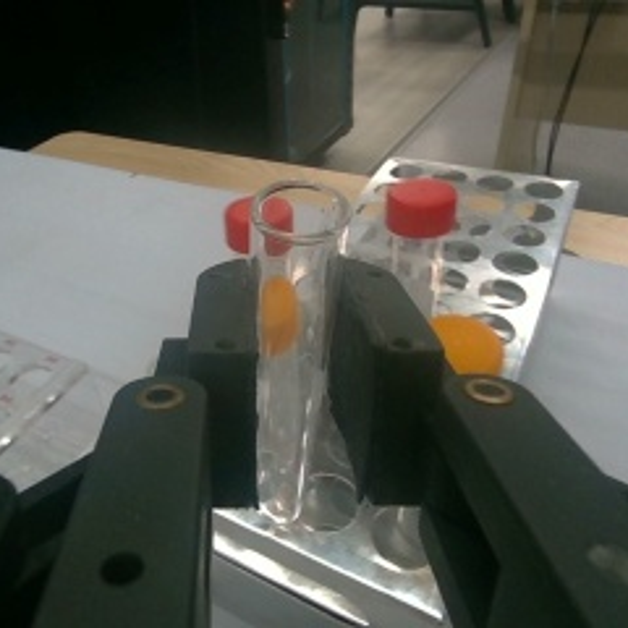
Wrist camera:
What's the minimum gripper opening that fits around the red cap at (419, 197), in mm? Approximately 19 millimetres
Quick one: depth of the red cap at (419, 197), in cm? Approximately 17.0 centimetres
